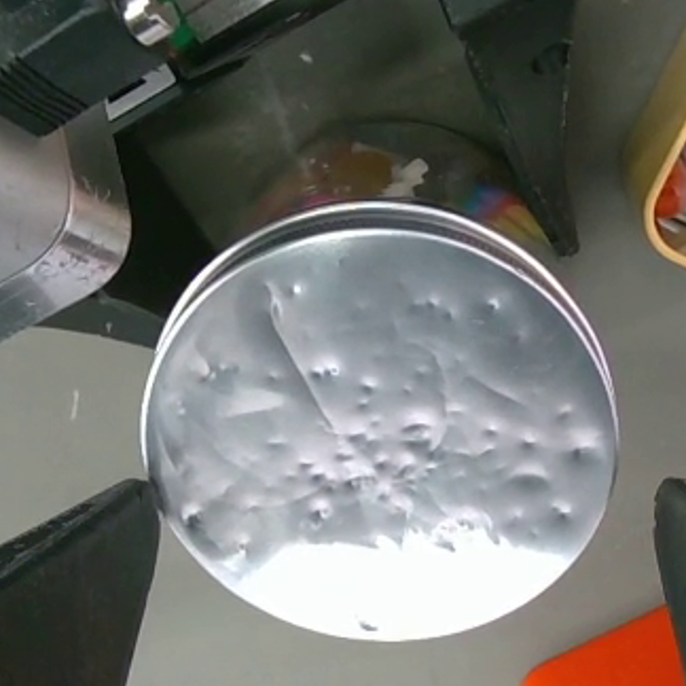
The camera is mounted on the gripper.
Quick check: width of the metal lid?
81 millimeters
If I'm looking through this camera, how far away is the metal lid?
145 millimeters
